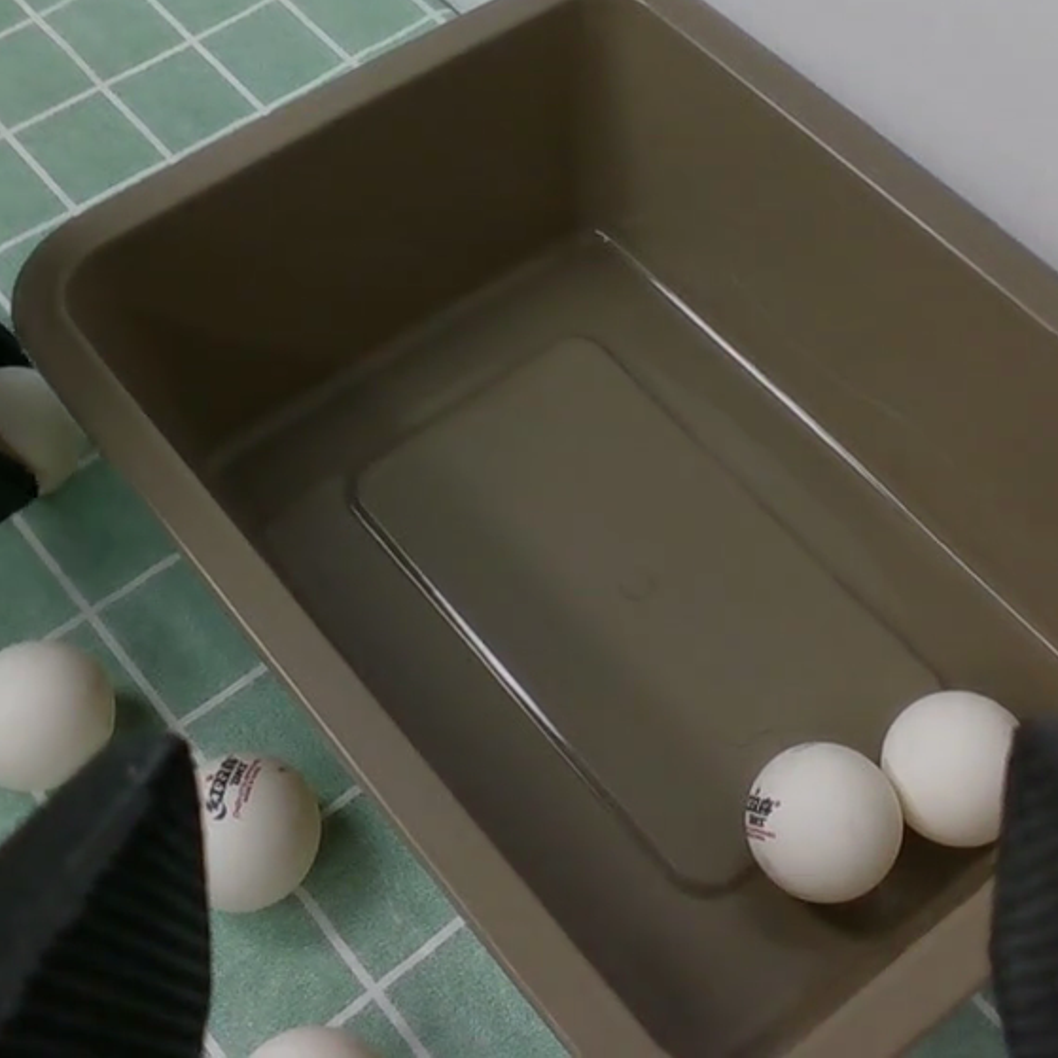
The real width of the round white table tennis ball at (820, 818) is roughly 1.6 inches.
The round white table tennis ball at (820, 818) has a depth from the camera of 17.0 inches.
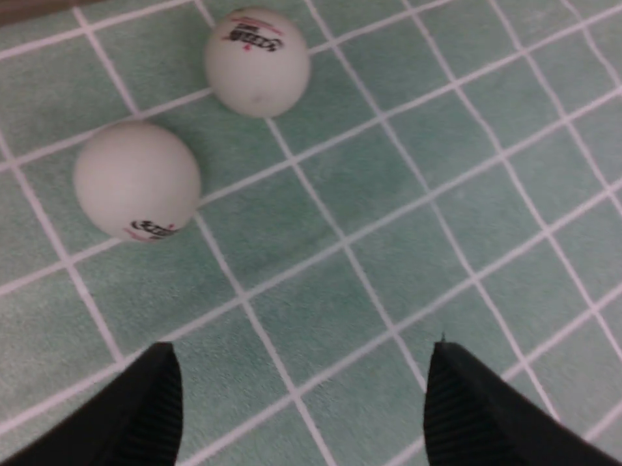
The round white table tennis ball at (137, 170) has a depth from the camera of 7.2 inches.
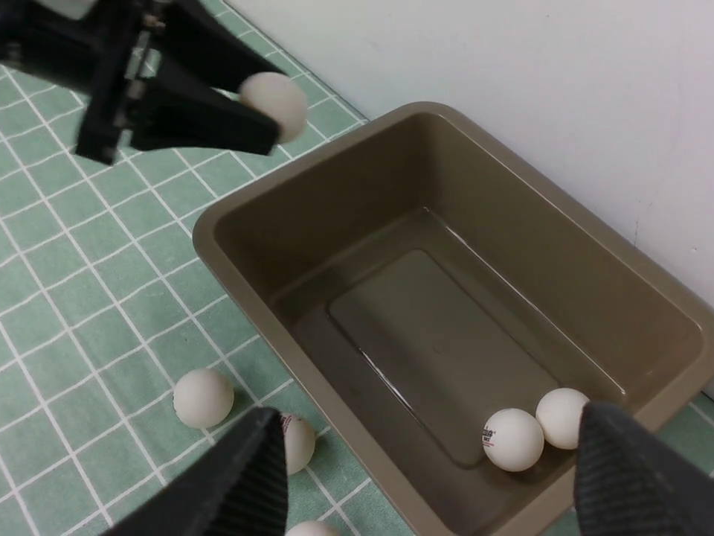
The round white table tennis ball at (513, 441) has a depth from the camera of 17.0 inches.
